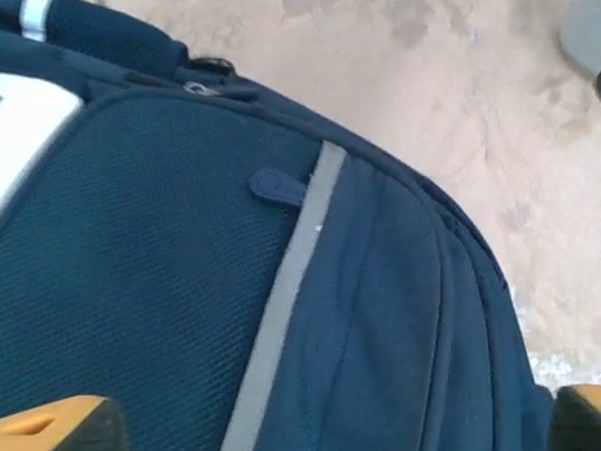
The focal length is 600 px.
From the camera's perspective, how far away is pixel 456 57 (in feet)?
1.429

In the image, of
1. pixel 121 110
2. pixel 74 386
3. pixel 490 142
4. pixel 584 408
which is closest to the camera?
pixel 584 408

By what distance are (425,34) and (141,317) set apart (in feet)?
1.080

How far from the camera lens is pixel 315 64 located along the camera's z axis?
41.0cm

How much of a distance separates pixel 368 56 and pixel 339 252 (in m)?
0.243

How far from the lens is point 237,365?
0.198m

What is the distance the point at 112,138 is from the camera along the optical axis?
0.784 ft

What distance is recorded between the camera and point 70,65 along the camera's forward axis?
276 mm

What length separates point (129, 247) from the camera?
217 millimetres

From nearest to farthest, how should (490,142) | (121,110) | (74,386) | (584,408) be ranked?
1. (584,408)
2. (74,386)
3. (121,110)
4. (490,142)

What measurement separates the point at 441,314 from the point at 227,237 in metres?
0.081

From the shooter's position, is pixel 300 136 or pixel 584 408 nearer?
pixel 584 408

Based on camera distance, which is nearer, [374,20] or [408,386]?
[408,386]

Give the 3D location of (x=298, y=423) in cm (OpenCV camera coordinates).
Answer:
(0.0, 6.1, 18.9)

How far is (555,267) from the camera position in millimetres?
361

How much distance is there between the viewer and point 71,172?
0.230 metres

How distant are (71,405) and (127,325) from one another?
0.118m

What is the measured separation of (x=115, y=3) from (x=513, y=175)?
29.2 cm

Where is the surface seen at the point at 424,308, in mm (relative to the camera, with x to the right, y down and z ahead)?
(43, 29, 209)

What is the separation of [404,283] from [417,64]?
0.842 ft

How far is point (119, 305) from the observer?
0.206m

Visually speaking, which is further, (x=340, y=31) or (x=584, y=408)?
(x=340, y=31)

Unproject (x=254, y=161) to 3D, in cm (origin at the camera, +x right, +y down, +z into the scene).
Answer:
(-1.8, -2.6, 23.9)
